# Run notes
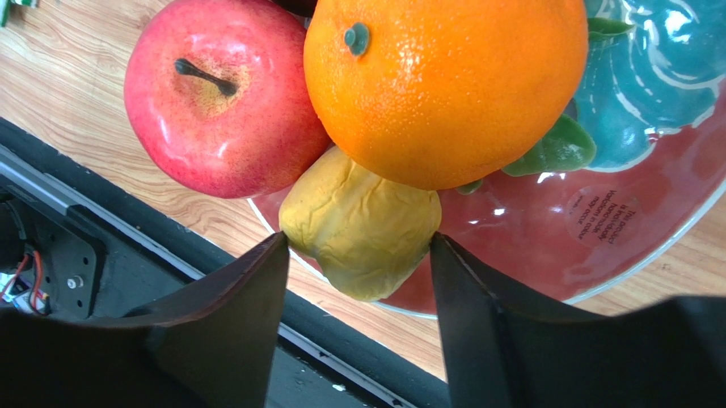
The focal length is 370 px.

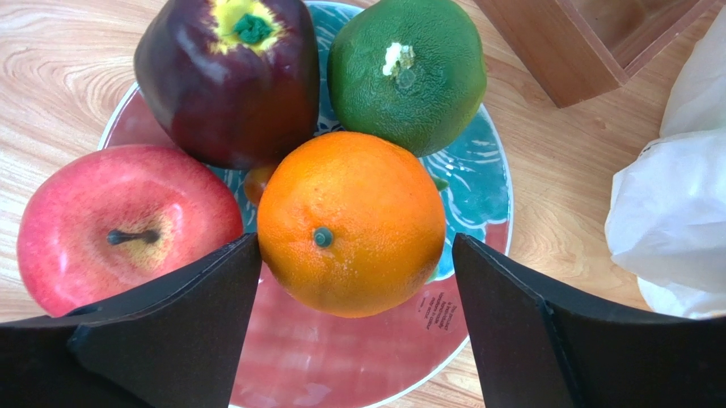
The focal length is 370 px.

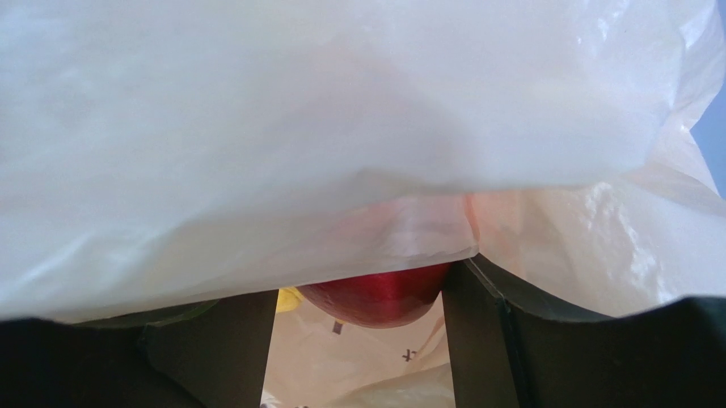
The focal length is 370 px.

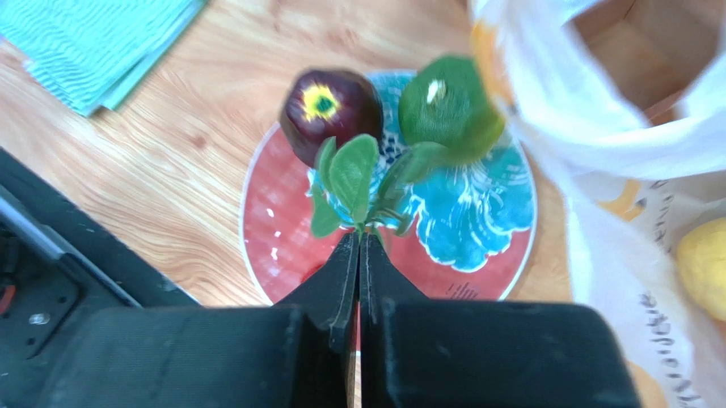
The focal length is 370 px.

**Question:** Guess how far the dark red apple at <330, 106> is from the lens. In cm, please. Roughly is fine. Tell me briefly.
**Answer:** Somewhere near 22 centimetres.

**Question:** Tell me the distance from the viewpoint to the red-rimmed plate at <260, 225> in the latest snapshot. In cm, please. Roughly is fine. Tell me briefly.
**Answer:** 29 centimetres or so.

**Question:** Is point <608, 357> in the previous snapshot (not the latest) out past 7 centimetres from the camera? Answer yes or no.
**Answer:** no

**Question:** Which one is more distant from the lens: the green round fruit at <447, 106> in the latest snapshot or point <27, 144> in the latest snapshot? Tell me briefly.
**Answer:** My answer is point <27, 144> in the latest snapshot.

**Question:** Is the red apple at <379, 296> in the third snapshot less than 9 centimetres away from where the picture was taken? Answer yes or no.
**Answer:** no

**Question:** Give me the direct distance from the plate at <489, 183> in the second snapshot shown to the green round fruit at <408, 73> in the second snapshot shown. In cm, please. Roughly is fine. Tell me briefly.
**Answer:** About 9 centimetres, straight-line.

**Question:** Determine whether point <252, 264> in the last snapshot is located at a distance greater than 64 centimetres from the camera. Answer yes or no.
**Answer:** no

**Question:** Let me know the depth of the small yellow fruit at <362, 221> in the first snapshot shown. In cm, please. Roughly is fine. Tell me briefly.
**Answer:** About 13 centimetres.

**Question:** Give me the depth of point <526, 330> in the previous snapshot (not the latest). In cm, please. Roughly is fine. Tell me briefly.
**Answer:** 7 centimetres or so.

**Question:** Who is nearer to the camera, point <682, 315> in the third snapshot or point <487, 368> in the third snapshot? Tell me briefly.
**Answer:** Point <682, 315> in the third snapshot is the nearer one.

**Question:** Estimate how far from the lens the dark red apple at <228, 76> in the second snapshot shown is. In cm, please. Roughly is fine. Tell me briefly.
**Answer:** Roughly 12 centimetres from the viewpoint.

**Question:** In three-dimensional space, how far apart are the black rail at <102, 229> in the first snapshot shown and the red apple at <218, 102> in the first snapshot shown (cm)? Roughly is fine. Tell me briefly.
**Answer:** I get 23 centimetres.

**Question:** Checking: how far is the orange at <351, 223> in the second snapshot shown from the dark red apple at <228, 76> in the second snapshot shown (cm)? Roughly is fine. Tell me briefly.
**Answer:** 6 centimetres or so.

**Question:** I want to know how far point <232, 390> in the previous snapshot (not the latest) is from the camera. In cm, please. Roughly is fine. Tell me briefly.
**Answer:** Maybe 9 centimetres.

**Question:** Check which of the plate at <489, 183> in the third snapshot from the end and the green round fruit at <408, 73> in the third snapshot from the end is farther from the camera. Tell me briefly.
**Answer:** The plate sits farther back.

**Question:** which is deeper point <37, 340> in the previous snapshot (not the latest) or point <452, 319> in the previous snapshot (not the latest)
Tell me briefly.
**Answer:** Looks like point <452, 319> in the previous snapshot (not the latest).

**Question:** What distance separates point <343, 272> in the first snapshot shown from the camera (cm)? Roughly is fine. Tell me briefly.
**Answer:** I'd estimate 13 centimetres.

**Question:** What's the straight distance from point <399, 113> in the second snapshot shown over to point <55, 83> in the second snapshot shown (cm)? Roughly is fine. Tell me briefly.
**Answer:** Roughly 19 centimetres in a straight line.

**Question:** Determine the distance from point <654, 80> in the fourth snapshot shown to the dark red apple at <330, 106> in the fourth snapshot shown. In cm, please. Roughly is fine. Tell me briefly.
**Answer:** I get 25 centimetres.

